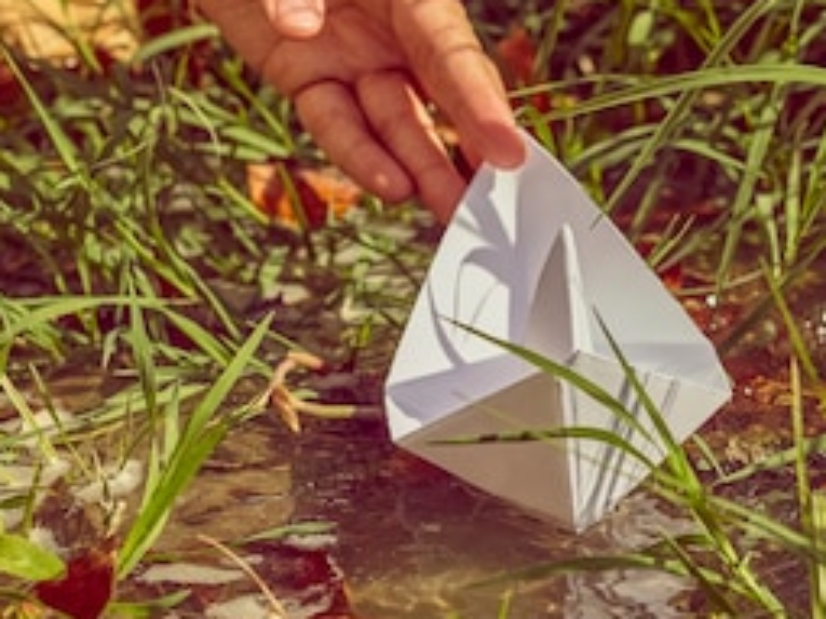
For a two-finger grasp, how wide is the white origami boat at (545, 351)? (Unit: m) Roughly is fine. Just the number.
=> 0.1
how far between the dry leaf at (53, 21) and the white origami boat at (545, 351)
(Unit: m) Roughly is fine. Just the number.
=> 0.4
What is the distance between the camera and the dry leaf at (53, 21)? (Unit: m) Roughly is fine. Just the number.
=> 1.5
